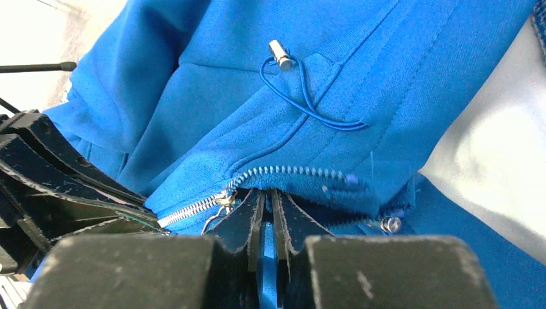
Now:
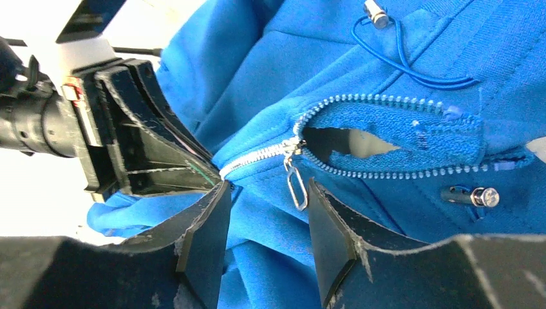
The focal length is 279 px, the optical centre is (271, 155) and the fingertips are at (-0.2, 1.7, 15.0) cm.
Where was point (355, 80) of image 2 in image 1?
[270, 122]
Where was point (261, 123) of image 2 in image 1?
[190, 176]
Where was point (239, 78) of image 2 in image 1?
[163, 108]
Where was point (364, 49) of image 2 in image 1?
[273, 92]
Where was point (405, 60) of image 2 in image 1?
[310, 103]
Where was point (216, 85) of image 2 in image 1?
[140, 117]
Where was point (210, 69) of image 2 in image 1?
[129, 102]
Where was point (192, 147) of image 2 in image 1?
[120, 197]
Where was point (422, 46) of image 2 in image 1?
[322, 89]
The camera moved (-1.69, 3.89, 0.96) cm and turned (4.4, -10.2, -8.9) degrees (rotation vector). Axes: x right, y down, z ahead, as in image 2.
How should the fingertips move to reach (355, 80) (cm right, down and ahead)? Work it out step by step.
Match in image 1: (270, 122)
Lens distortion: small
Without the rotation = (270, 122) rotated by (-4.4, 10.2, 8.9) degrees = (323, 147)
Disparity in y = 147 − 80 = 67 px
Pixels from centre = 147 − 155 = -8 px
Depth = (focal length × move down − pixels from centre × move ahead) ÷ disparity = (279 × 3.89 − (-8) × 0.96) ÷ 67 = (1085.31 − (-7.68)) ÷ 67 = 1092.99 ÷ 67 = 16.3 cm
Right of the camera = (x − centre x) × depth ÷ focal length = (355 − 271) × 16.3 ÷ 279 = 4.9 cm
Down from the camera = (y − centre y) × depth ÷ focal length = (80 − 155) × 16.3 ÷ 279 = -4.4 cm
Offset = (right, down, depth) − fingertips = (4.9, -4.4, 16.3) − (-0.2, 1.7, 15.0) = (5.1, -6.1, 1.3) cm
Between the fingers? no
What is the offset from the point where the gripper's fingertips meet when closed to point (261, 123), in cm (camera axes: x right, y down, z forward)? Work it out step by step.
Match in image 1: (190, 176)
Lens distortion: small
Without the rotation = (190, 176) rotated by (-4.4, 10.2, 8.9) degrees = (237, 188)
Disparity in y = 188 − 123 = 65 px
Pixels from centre = 188 − 155 = 33 px
Depth = (focal length × move down − pixels from centre × move ahead) ÷ disparity = (279 × 3.89 − 33 × 0.96) ÷ 65 = (1085.31 − 31.68) ÷ 65 = 1053.63 ÷ 65 = 16.2 cm
Right of the camera = (x − centre x) × depth ÷ focal length = (261 − 271) × 16.2 ÷ 279 = -0.6 cm
Down from the camera = (y − centre y) × depth ÷ focal length = (123 − 155) × 16.2 ÷ 279 = -1.9 cm
Offset = (right, down, depth) − fingertips = (-0.6, -1.9, 16.2) − (-0.2, 1.7, 15.0) = (-0.4, -3.6, 1.2) cm
Between the fingers? no
